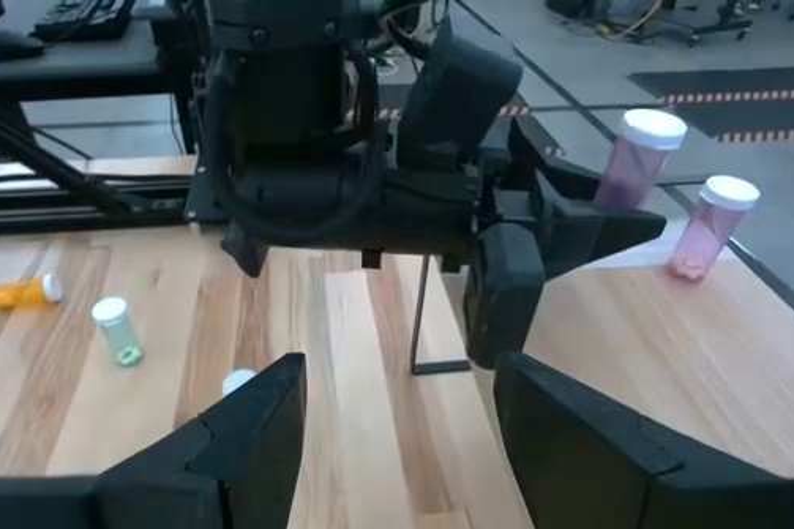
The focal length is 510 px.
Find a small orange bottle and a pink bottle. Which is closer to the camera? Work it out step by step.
Small orange bottle: pixel (30, 292), depth ≈ 49.6 cm
Pink bottle: pixel (730, 196), depth ≈ 28.1 cm
Depths: 28.1 < 49.6
Answer: pink bottle
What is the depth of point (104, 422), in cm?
40.5
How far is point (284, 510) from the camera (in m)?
0.086
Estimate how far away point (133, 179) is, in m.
0.670
